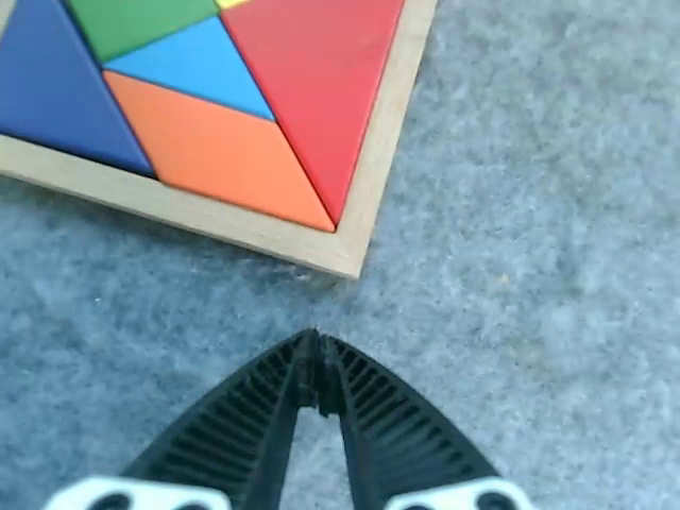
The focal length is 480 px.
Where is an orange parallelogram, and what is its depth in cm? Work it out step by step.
Location: (208, 149)
Edges: (205, 195), (232, 110)
Apparent size = sqrt((232 - 205)**2 + (195 - 110)**2) = 89 px
True size ~ 2.5 cm
Depth = focal length * true size / apparent size = 480 * 2.5 / 89 = 13.5 cm
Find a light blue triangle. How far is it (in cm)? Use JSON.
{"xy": [197, 61], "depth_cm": 13.1}
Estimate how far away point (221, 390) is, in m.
0.100
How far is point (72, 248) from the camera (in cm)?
12.9
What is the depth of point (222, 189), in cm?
12.7
